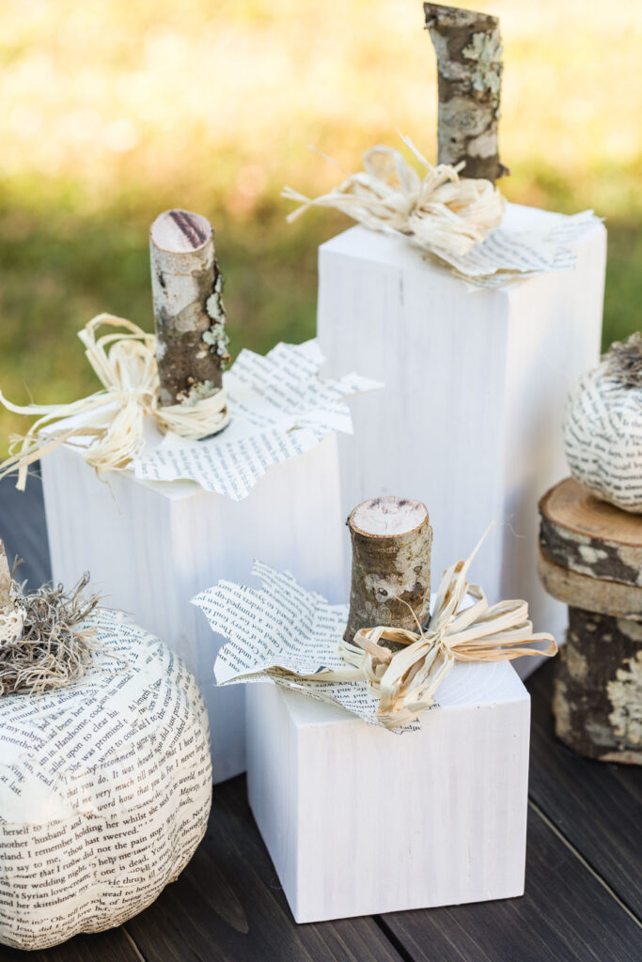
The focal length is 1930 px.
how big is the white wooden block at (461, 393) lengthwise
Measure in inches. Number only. 7
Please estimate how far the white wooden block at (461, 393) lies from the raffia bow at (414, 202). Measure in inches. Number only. 3
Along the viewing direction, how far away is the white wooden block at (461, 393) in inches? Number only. 32
